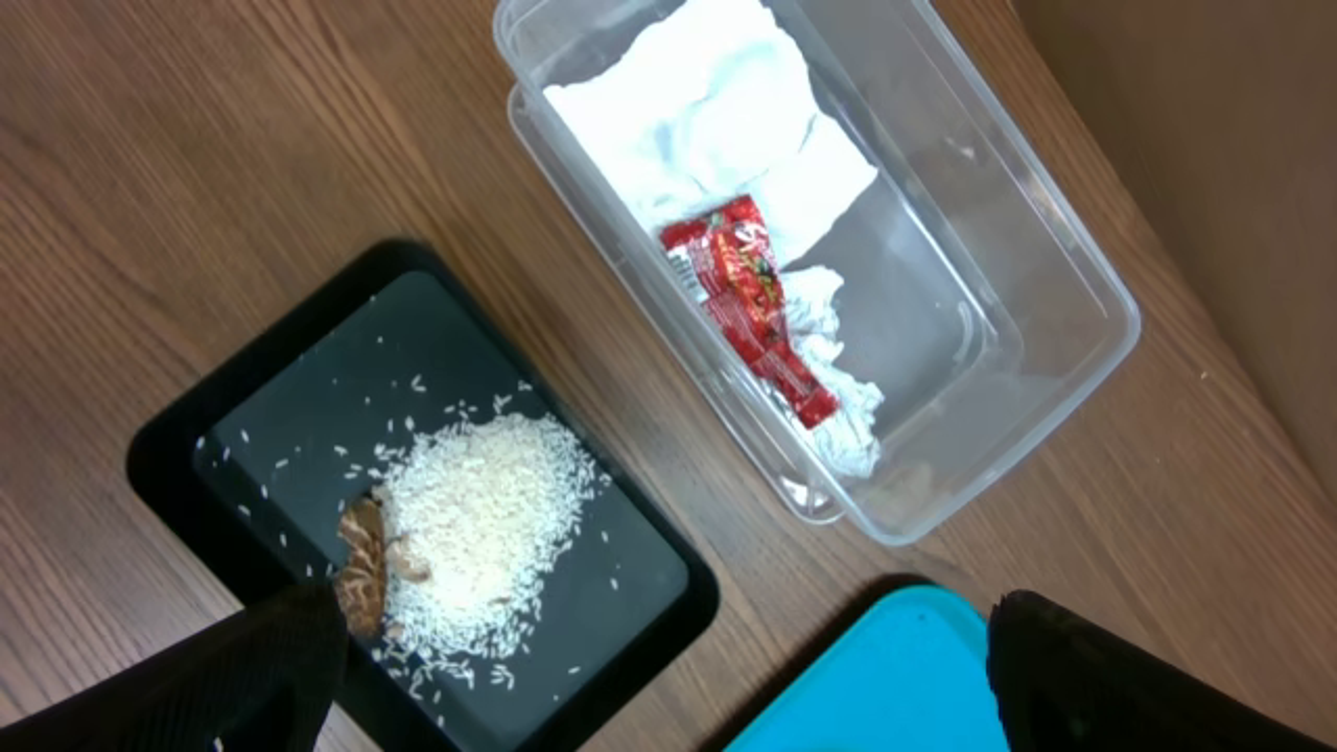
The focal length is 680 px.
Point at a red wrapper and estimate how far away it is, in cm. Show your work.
Location: (751, 295)
Endpoints: (705, 215), (784, 400)
Apparent size = √((784 - 705)² + (400 - 215)²) = 201 px
Physical size ≈ 11.2 cm
Depth = focal length · physical size / apparent size = 680 · 11.2 / 201 = 37.9 cm
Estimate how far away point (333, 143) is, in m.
0.382
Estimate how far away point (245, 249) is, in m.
0.372
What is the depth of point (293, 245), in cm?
37.6
